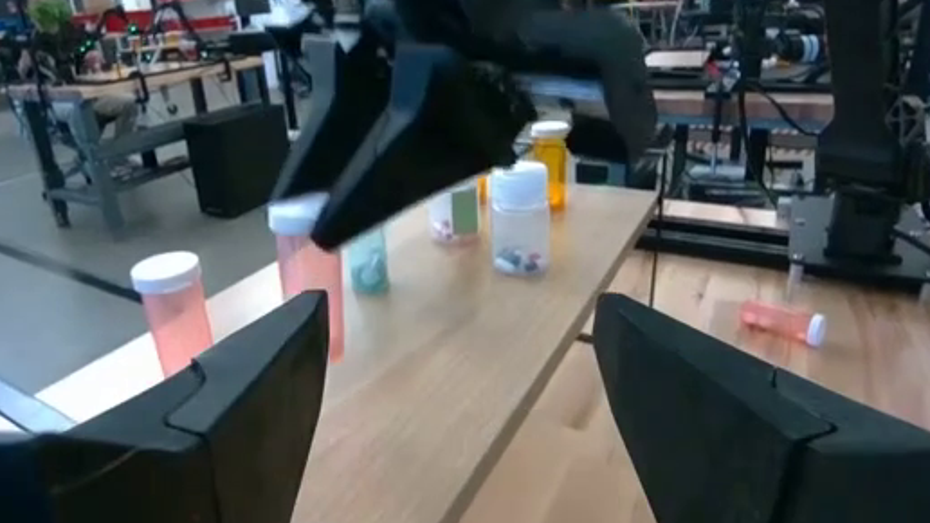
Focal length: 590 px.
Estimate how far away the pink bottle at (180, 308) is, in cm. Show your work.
Real span ~ 2.3 cm
Endpoints: (147, 320), (203, 301)
Span in the image = sqrt((203 - 147)**2 + (320 - 301)**2) = 59 px
Distance = focal length * real span / span in the image = 590 * 2.3 / 59 = 23.0 cm
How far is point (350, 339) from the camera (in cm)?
29.0
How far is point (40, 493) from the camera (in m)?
0.04
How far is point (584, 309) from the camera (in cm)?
30.4
